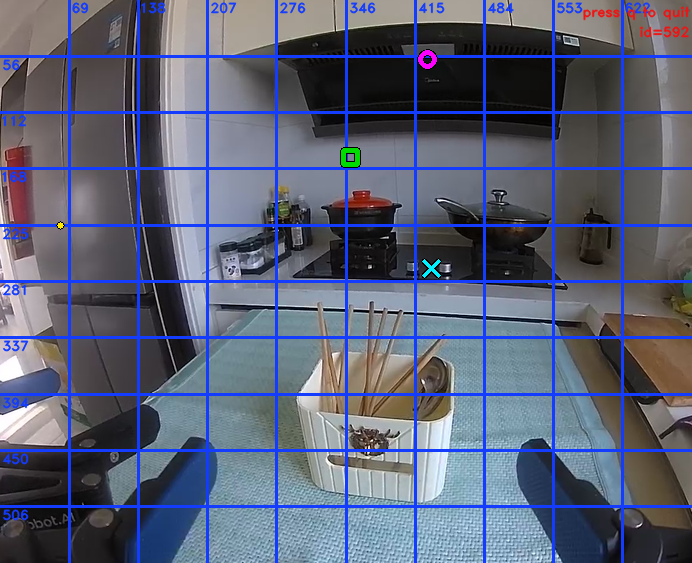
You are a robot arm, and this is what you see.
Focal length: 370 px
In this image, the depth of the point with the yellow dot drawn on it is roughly 110 centimeters.
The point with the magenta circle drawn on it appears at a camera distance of 100 centimeters.
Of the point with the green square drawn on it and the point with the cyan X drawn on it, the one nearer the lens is the point with the cyan X drawn on it.
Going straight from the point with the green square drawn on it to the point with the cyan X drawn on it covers 60 centimeters.
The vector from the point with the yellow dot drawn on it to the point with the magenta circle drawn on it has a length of 143 centimeters.
